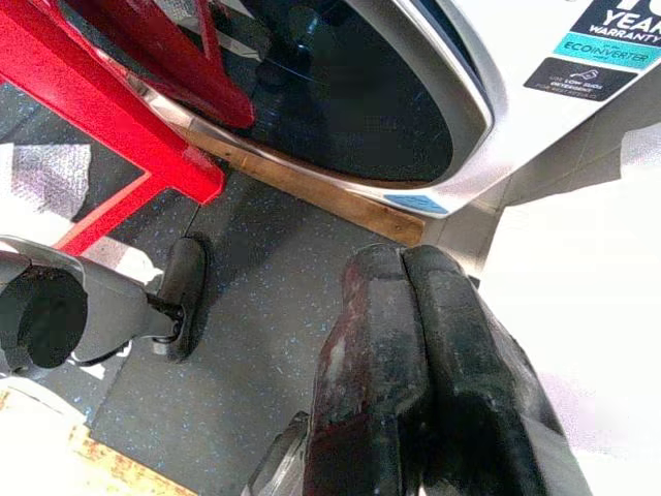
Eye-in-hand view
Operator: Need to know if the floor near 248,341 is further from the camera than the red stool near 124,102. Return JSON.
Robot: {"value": true}
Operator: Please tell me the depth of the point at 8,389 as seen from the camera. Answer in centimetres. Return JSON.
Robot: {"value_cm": 68.3}
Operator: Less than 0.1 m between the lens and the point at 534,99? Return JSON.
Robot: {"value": false}
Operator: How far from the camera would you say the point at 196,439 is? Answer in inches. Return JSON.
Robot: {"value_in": 25.4}
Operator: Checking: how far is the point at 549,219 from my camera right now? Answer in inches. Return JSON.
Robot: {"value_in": 11.5}
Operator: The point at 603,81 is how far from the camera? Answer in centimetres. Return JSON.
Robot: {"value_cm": 22.9}
